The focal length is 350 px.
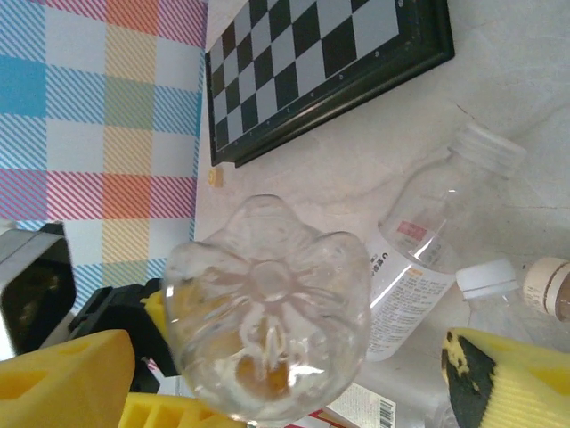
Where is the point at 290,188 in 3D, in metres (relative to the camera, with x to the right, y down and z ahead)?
(0.012, -0.033, 0.435)

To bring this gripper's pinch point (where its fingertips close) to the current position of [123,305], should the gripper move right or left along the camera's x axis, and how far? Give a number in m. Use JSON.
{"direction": "left", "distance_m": 0.088}

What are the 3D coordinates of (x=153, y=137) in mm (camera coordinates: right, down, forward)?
(-250, -152, 685)

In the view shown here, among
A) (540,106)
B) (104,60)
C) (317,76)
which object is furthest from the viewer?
(104,60)

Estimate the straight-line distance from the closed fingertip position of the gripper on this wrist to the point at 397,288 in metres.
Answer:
0.160

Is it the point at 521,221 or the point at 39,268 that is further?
the point at 521,221

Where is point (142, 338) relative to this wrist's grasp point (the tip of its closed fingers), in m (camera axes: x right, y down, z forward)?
(-0.082, 0.037, 0.110)

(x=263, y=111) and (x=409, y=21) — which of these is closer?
(x=409, y=21)

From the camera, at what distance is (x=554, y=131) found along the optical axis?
212mm

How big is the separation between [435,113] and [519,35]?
70mm

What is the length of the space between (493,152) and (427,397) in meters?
0.199

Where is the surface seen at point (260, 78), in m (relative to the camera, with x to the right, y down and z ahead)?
(-0.024, -0.162, 0.412)

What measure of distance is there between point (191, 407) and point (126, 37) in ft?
2.206

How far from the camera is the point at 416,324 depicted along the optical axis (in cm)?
25.2

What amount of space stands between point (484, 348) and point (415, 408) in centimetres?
26.5

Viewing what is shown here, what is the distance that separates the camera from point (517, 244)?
0.752ft

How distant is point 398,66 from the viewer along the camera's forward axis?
27.0cm

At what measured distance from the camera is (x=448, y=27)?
260mm

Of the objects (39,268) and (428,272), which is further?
(428,272)

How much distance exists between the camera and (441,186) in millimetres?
245

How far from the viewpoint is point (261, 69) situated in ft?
1.345

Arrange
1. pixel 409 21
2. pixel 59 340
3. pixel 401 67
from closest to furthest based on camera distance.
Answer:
1. pixel 59 340
2. pixel 409 21
3. pixel 401 67

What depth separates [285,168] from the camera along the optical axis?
1.456 ft

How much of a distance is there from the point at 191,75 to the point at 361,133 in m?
0.492

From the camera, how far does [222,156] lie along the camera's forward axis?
50.1 centimetres

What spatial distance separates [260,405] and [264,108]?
14.10 inches

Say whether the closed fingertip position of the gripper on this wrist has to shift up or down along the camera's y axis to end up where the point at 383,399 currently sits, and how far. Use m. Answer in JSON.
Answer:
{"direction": "down", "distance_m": 0.098}
